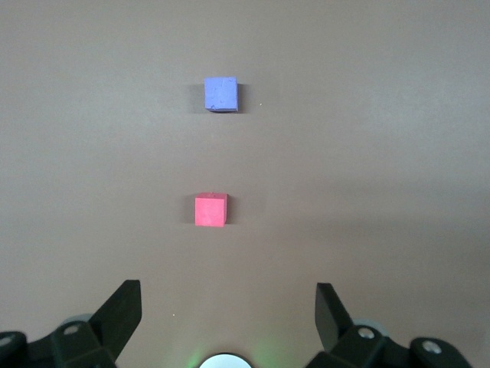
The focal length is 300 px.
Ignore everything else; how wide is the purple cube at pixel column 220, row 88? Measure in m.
0.060 m
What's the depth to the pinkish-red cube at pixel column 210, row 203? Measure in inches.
Roughly 23.9 in from the viewpoint.
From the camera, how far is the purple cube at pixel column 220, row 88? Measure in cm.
Around 57.0 cm.
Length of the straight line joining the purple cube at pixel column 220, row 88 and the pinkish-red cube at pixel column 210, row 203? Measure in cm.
22.7 cm
